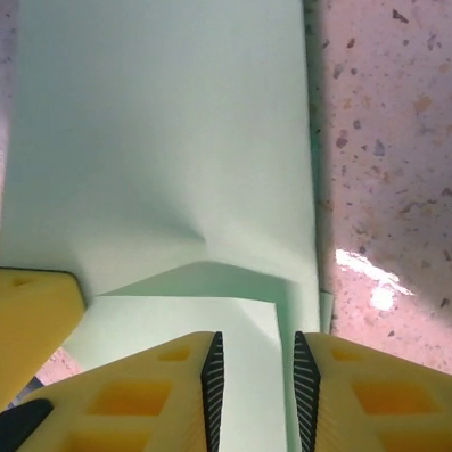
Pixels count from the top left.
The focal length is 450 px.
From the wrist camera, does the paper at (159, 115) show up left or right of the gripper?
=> Left, that's it.
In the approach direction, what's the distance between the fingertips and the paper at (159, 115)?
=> 64 mm from the fingertips.
